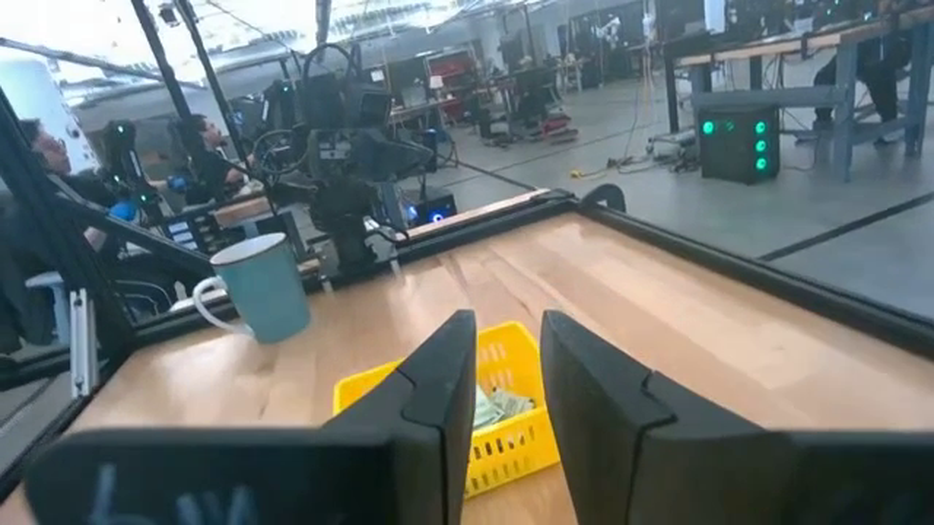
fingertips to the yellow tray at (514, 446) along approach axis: 0.13m.
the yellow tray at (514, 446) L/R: Right.
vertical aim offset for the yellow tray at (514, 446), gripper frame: 0.15m down.
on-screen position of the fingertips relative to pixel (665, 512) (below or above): Above.
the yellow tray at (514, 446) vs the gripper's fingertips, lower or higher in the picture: Lower.
